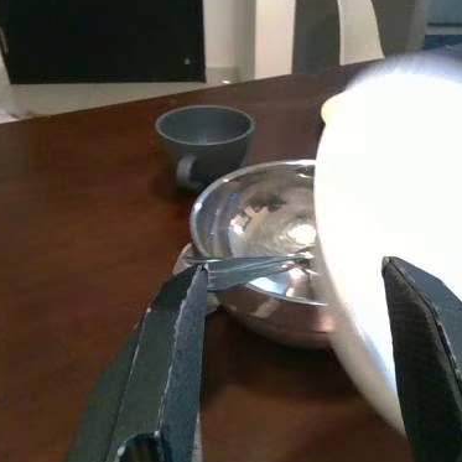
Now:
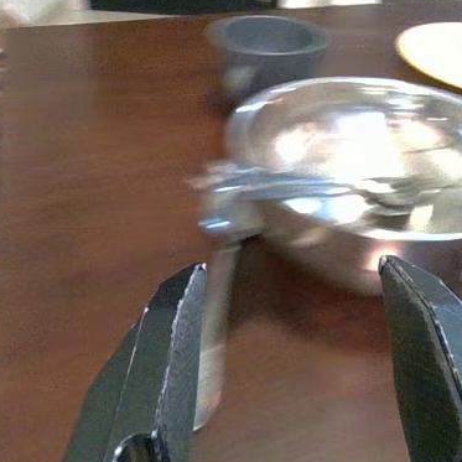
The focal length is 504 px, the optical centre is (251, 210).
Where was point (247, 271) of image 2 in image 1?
[213, 345]
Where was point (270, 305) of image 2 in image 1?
[238, 373]
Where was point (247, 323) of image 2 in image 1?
[220, 392]
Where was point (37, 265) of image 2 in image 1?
[19, 365]
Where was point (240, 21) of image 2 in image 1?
[177, 113]
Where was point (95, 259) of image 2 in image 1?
[74, 352]
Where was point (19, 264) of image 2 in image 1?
[1, 366]
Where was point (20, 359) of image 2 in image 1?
[18, 458]
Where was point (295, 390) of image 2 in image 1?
[269, 447]
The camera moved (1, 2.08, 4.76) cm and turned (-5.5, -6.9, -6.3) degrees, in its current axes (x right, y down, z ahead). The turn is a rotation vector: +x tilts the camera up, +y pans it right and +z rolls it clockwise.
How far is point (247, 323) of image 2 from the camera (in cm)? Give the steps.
Match in image 1: (220, 392)
Lens distortion: small
With the camera's turn undone = (220, 392) rotated by (5.5, 6.9, 6.3) degrees = (264, 338)
Disparity in x = 264 - 247 = 17 px
Pixels from centre = 264 - 251 = 13 px
Depth = (focal length * move right - pixels from centre * move ahead) / disparity = (504 * 1 - 13 * 4.76) / 17 = (504 - 61.88) / 17 = 442.12 / 17 = 26.0 cm
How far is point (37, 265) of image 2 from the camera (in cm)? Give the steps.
Match in image 1: (19, 365)
Lens distortion: small
With the camera's turn undone = (19, 365) rotated by (5.5, 6.9, 6.3) degrees = (81, 286)
Disparity in x = 81 - 37 = 44 px
Pixels from centre = 81 - 251 = -170 px
Depth = (focal length * move right - pixels from centre * move ahead) / disparity = (504 * 1 - (-170) * 4.76) / 44 = (504 - (-809.2)) / 44 = 1313.2 / 44 = 29.8 cm
